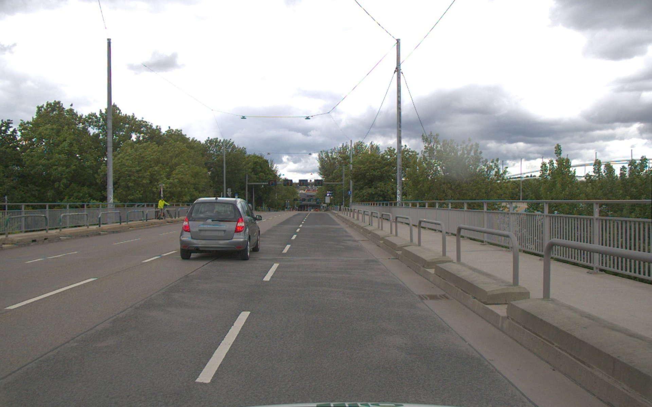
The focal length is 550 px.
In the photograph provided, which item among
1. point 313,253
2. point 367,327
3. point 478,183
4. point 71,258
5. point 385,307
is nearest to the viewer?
point 367,327

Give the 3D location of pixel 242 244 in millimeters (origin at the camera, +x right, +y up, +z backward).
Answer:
(-2140, -1025, -13231)

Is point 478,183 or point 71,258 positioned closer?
point 71,258

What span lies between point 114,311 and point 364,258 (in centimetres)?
875

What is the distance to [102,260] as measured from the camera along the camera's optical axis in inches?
539

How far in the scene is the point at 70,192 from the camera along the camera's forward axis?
2607 inches

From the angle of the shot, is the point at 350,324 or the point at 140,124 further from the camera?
the point at 140,124

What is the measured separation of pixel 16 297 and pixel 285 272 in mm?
5155

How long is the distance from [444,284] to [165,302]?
15.8 feet

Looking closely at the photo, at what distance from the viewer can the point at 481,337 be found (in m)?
6.26

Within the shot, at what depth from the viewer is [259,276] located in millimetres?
10966

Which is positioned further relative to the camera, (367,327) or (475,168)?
(475,168)

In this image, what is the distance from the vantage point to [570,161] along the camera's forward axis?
1591 inches

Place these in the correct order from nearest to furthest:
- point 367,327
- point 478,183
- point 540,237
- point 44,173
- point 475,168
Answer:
point 367,327 → point 540,237 → point 475,168 → point 478,183 → point 44,173

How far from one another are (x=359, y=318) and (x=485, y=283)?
2070 mm

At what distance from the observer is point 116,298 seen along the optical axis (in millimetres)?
8271

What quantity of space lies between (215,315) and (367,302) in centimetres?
235

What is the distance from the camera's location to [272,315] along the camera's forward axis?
7259 millimetres

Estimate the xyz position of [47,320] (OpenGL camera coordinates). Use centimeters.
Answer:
(-350, -141, -677)

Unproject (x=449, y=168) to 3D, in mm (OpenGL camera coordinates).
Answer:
(7859, 2019, -36411)

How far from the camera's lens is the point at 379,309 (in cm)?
775

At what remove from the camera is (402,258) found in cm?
1449

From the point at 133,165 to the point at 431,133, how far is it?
37.6m
